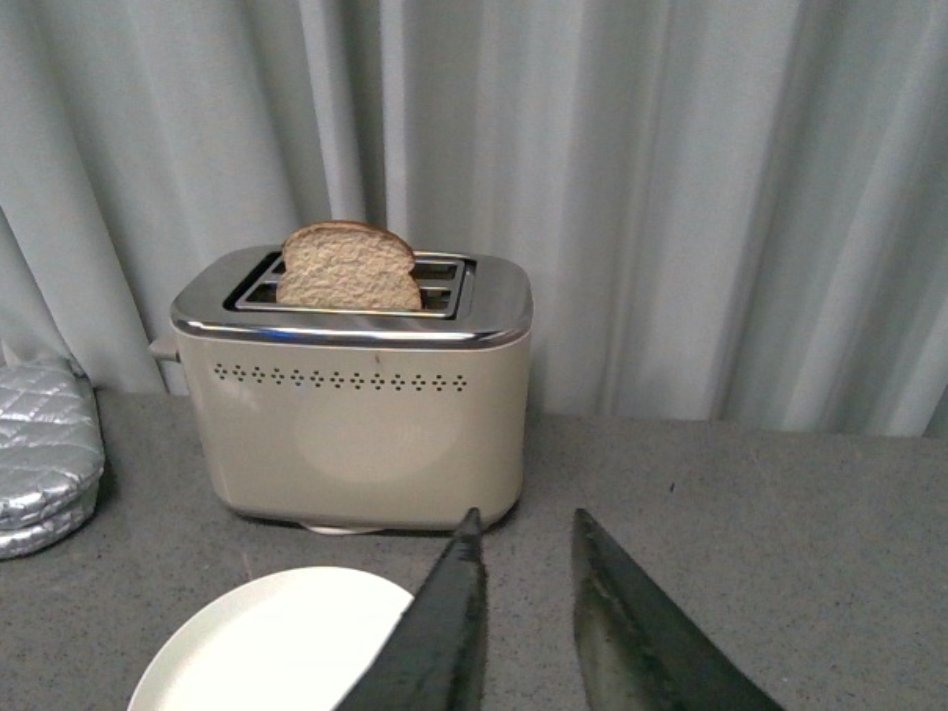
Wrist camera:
Q: State the distance between the gripper fingertips and the bread. Use mm.
A: 359 mm
Q: What's the straight-line gap from fingertip to the plate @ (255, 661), in mm?
A: 359 mm
Q: Still short of the toaster after the jaws advance 100 mm straight ahead? Write 1 for yes and 0 for no.
A: 1
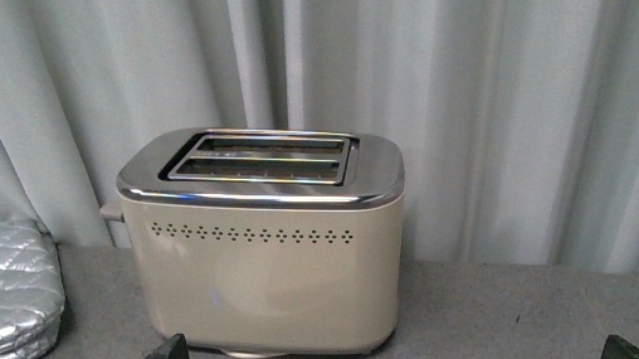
Q: State the distance between the gripper fingertips and the toaster. Use mm.
A: 326 mm
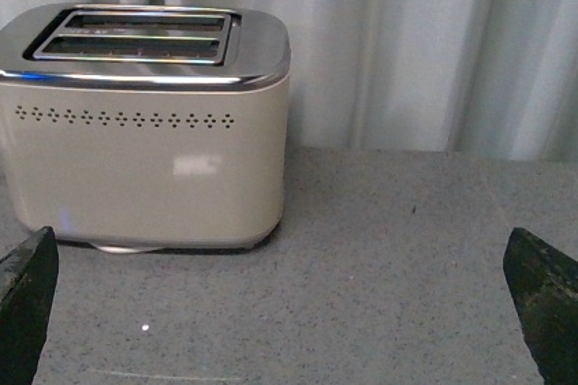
Q: State the distance between the gripper fingertips and the toaster. Use mm.
A: 331 mm
